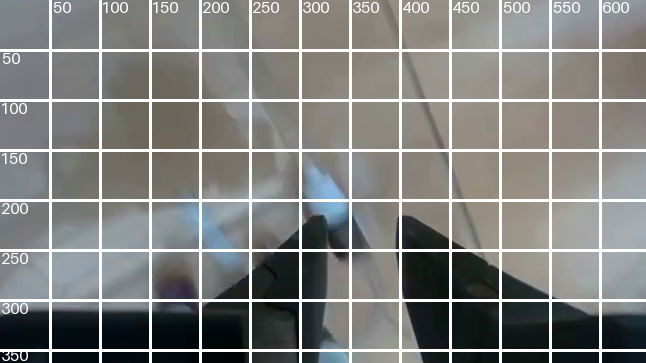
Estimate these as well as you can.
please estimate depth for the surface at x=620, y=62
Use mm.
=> 253
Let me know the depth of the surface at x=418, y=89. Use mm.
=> 193
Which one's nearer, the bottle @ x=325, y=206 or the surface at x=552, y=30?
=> bottle @ x=325, y=206
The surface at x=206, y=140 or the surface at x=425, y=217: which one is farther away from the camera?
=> surface at x=425, y=217
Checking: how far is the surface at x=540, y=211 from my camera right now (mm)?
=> 253
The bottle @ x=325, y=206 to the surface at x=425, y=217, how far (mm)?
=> 74
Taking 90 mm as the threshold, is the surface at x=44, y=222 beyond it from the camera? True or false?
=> true
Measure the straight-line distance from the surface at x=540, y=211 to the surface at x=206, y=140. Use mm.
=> 222
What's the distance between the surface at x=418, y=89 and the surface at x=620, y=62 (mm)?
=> 169
